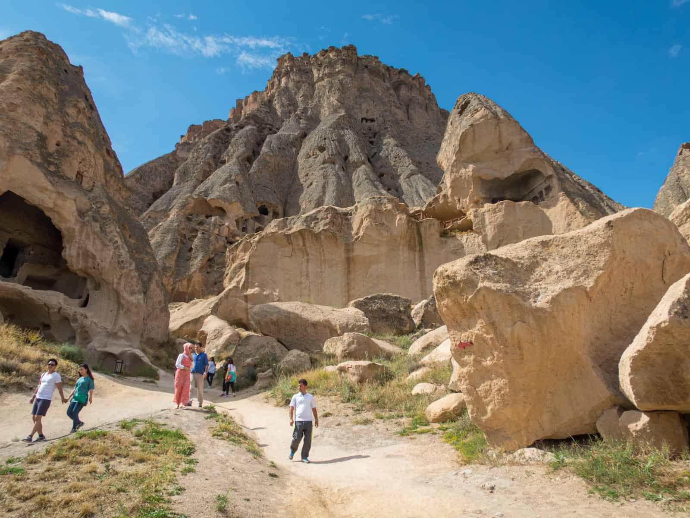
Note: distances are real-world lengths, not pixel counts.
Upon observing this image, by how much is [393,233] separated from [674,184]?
1892 cm

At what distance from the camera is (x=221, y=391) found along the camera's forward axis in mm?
12656

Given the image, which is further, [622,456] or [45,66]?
[45,66]

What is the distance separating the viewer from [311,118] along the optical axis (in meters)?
52.7

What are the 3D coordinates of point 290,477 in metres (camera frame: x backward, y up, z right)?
(-5.31, -2.55, -0.64)

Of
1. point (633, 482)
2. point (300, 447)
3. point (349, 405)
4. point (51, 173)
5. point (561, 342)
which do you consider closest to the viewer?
point (633, 482)

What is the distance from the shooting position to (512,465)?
4699 mm

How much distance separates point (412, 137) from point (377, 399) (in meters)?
48.5

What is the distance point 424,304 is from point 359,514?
13.4m

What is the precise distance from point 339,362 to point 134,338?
287 inches

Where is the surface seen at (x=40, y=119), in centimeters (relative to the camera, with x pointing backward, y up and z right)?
(-1495, 458, -1001)

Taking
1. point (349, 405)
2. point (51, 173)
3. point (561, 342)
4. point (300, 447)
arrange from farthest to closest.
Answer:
1. point (51, 173)
2. point (349, 405)
3. point (300, 447)
4. point (561, 342)

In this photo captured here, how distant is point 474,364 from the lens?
5.24 m

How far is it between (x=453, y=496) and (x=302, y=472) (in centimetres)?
199

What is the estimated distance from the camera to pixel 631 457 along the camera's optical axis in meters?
4.02

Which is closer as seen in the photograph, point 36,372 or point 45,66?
point 36,372

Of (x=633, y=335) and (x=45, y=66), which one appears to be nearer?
(x=633, y=335)

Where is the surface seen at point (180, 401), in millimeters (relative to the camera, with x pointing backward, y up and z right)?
(-8336, -2601, -3020)

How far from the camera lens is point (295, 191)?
4525 cm

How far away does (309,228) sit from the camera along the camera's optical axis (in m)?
21.5

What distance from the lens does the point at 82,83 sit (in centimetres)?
1923

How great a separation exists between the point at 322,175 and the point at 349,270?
24.5 metres

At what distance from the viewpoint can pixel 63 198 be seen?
47.5ft
